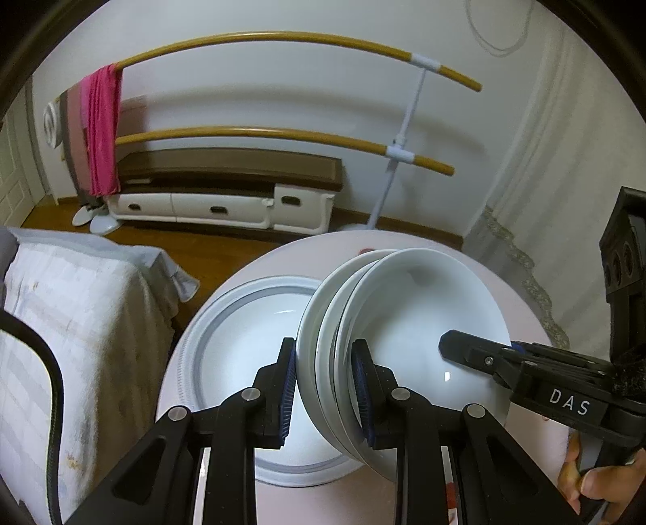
Please compare the point at (273, 392) and the point at (437, 89) and say which is nearer to the camera.
point at (273, 392)
In this photo, does the point at (226, 413) lie less than 5 centimetres from the point the shot was taken from?
No.
The point at (458, 178) and the point at (187, 97): which one is nearer to the camera?
point at (187, 97)
What distance is there between the point at (458, 178) and the point at (437, 89)? (Unit: centimeters) Number only.
59.9
Depth reading at the point at (486, 342)? (Unit: centimeters) Number only.
11.9
Give me the direct distance from the point at (273, 392) to the point at (187, 97). (Unit: centimeters) Number only.
162.4
How far off is the point at (329, 264) from whoever took this picture? (Unit: centimeters) Number only.
35.3
